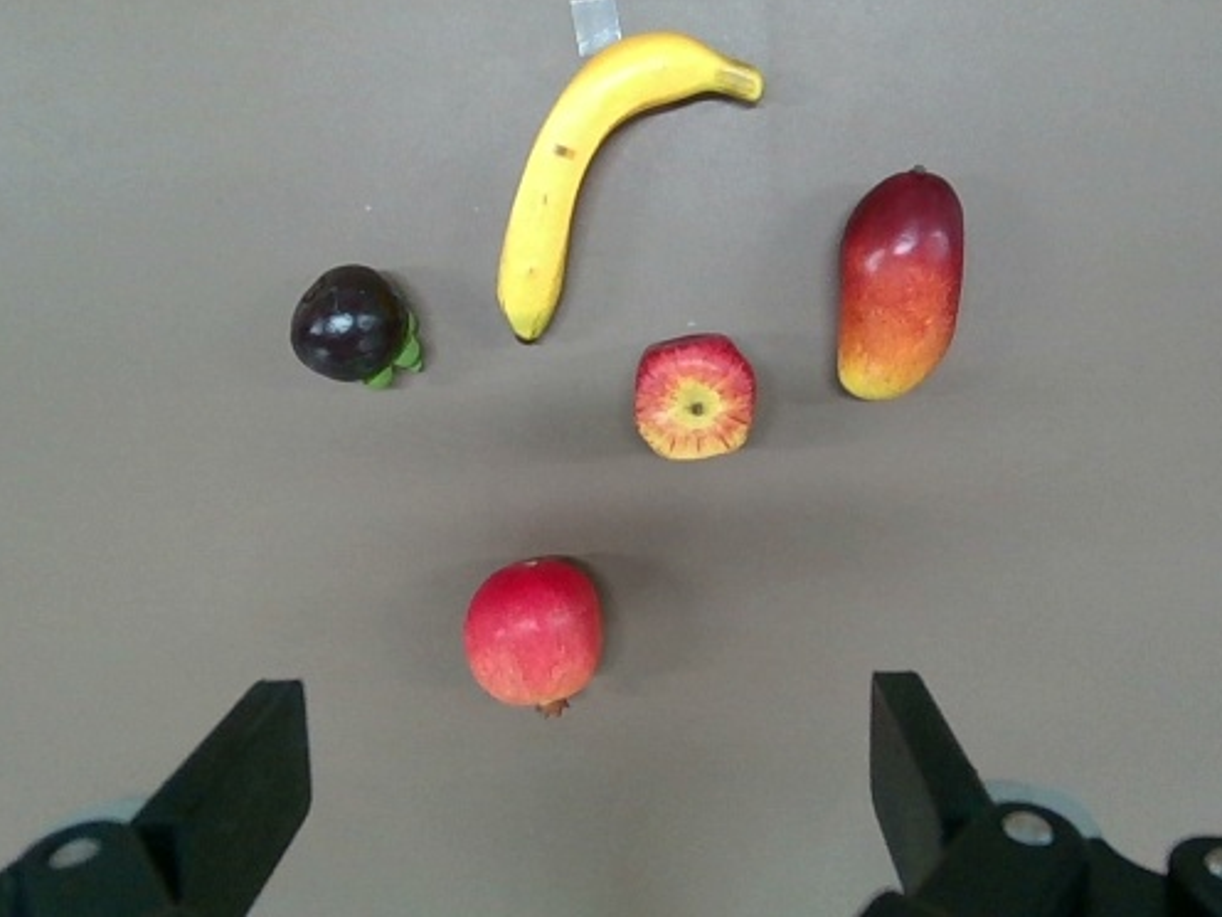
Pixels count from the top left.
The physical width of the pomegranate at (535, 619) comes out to 2.9 inches.
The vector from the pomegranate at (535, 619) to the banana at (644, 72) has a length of 11.5 inches.
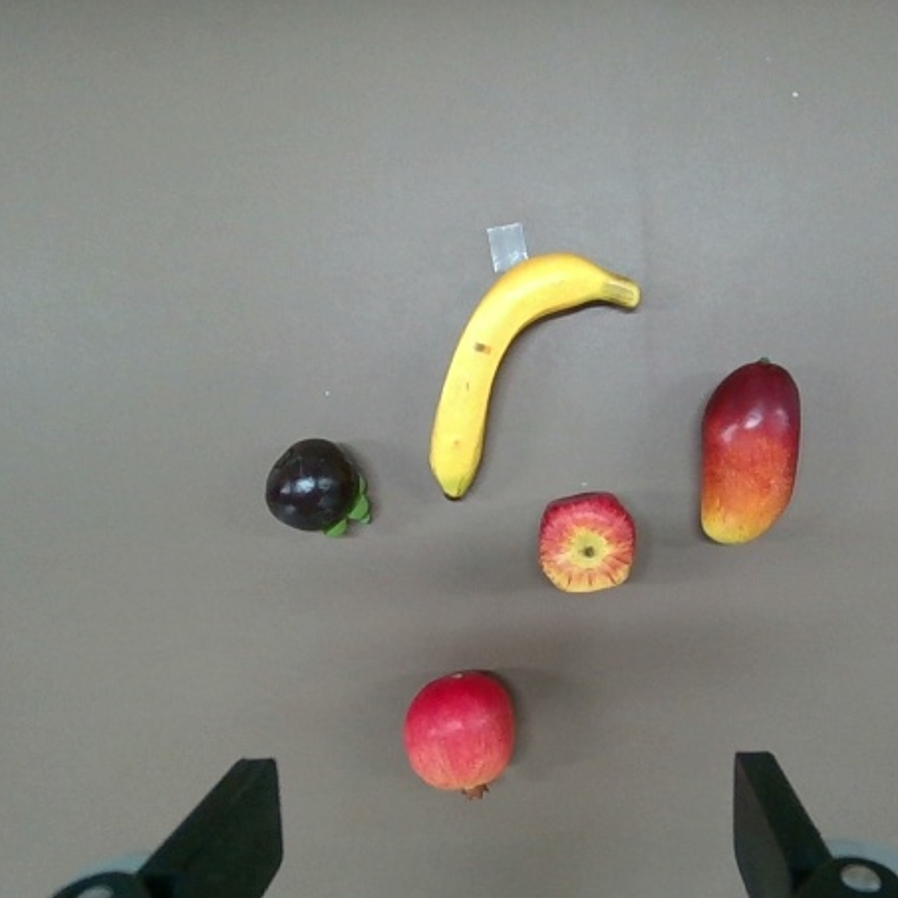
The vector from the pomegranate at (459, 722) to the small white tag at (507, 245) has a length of 12.8 inches.
